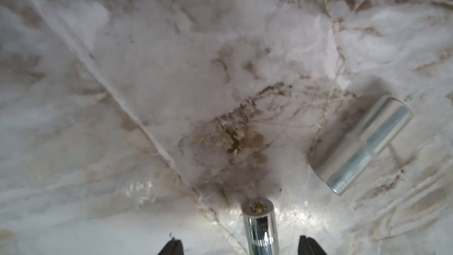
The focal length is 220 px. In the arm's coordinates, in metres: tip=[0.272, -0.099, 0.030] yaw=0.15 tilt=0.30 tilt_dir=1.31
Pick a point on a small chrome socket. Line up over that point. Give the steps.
Small chrome socket: at (260, 233)
Going straight down, the gripper lands at: (237, 219)
Gap right in the image: about 0.009 m
Gap up in the image: about 0.001 m
Image right, in the arm's axes = (cos(yaw), sin(yaw)) = (cos(0.15), sin(0.15)) = (0.989, 0.149)
Image up, in the arm's axes = (-sin(yaw), cos(yaw)) = (-0.149, 0.989)
Move = gap right * image right + gap up * image up = 0.009 * (0.989, 0.149) + 0.001 * (-0.149, 0.989) = (0.009, 0.002) m
Target = tip + move = (0.272, -0.099) + (0.009, 0.002) = (0.281, -0.097) m
Distance to move = sqrt(0.009^2 + 0.002^2) = 0.009 m
Lined up to begin with (within 0.02 m)? 0.009 < 0.02, so yes
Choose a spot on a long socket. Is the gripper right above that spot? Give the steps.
Long socket: at (362, 144)
Going straight down, the gripper lands at: (237, 219)
Gap right in the image: about 0.056 m
Gap up in the image: about 0.040 m
Image right, in the arm's axes = (cos(yaw), sin(yaw)) = (cos(0.15), sin(0.15)) = (0.989, 0.149)
Image up, in the arm's axes = (-sin(yaw), cos(yaw)) = (-0.149, 0.989)
Move = gap right * image right + gap up * image up = 0.056 * (0.989, 0.149) + 0.040 * (-0.149, 0.989) = (0.049, 0.048) m
Target = tip + move = (0.272, -0.099) + (0.049, 0.048) = (0.321, -0.051) m
Distance to move = sqrt(0.049^2 + 0.048^2) = 0.069 m
Lined up (within 0.02 m)? 0.069 >= 0.02, so no
